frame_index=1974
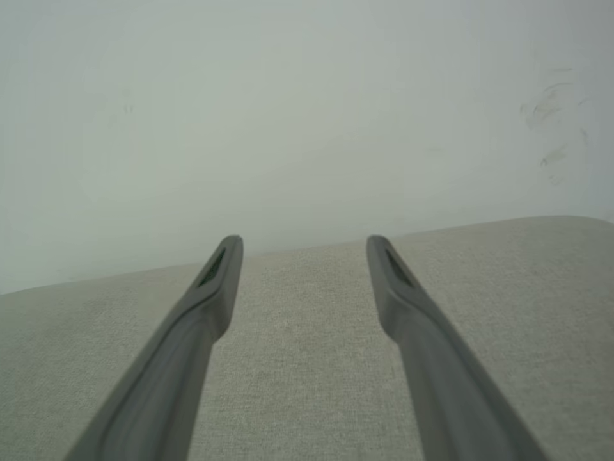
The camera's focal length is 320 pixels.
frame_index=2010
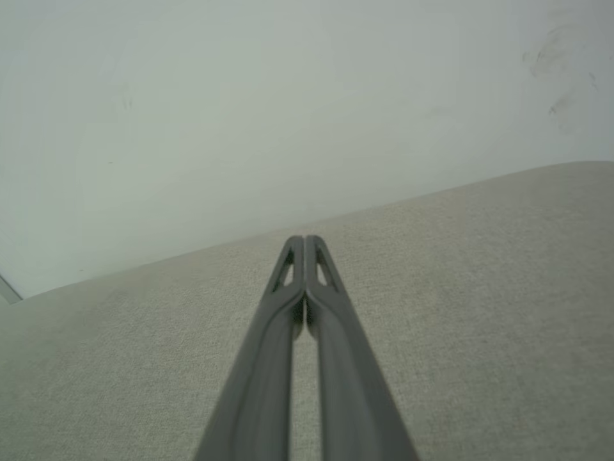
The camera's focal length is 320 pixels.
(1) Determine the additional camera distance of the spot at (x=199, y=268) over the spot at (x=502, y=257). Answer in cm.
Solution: About 16.2 centimeters
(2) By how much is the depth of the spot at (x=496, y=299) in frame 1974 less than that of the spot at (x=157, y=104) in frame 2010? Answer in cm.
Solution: 29.2 centimeters
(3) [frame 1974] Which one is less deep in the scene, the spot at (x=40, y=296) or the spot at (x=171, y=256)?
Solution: The spot at (x=40, y=296)
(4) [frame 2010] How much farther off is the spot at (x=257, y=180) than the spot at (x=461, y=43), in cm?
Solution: About 13.9 centimeters
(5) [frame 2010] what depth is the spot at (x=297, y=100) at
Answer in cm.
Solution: About 55.7 centimeters
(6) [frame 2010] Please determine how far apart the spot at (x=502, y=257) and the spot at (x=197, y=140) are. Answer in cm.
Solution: About 54.8 centimeters
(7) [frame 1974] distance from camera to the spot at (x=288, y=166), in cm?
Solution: About 59.8 centimeters
